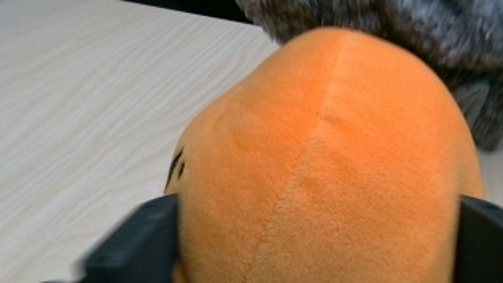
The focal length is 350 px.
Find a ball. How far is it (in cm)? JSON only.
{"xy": [320, 207], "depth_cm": 6.9}
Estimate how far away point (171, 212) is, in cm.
8.1
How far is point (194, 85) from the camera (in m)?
0.30
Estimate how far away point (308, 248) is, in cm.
6.8
